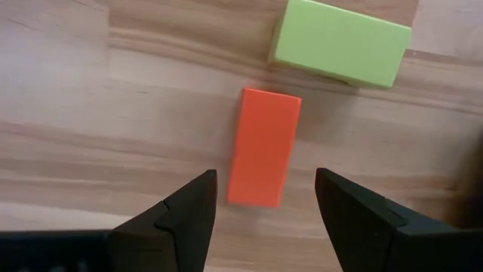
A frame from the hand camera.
Before grasping, the arm should get the lime green bar block at [339, 42] into the image centre. Should the camera yaw left or right?
=> Right.
If this photo were flipped upside down, would the lime green bar block at [339, 42] appear above the red-orange block at [270, 109]?
=> No.
When handing tools across in bottom-to-top image order, which of the lime green bar block at [339, 42] or the red-orange block at [270, 109] passes over last?
=> The lime green bar block.
